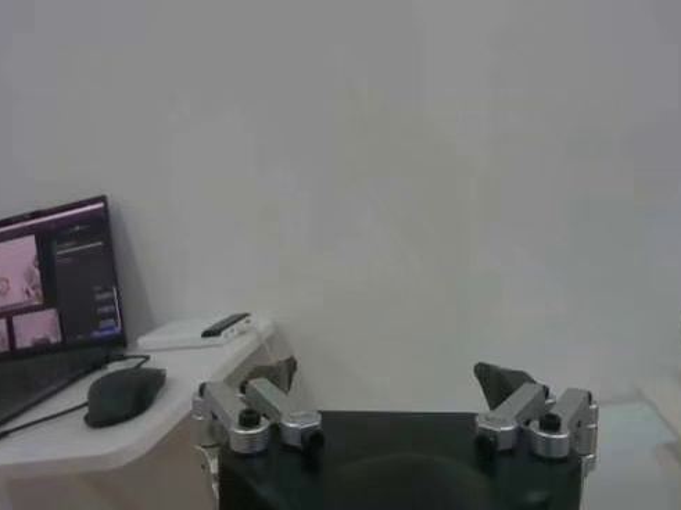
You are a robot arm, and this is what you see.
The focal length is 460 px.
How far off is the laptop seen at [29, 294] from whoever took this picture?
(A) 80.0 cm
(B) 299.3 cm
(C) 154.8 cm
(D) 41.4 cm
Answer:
(A)
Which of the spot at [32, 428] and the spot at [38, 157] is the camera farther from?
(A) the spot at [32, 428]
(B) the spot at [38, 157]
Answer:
(B)
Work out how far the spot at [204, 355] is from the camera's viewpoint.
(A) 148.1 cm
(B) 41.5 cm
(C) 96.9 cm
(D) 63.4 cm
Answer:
(D)
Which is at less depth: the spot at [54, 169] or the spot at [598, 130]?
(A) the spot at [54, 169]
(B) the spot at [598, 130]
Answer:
(B)
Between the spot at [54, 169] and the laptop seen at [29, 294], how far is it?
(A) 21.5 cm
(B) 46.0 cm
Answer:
(A)
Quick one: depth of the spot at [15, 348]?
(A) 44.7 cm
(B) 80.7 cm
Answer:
(B)
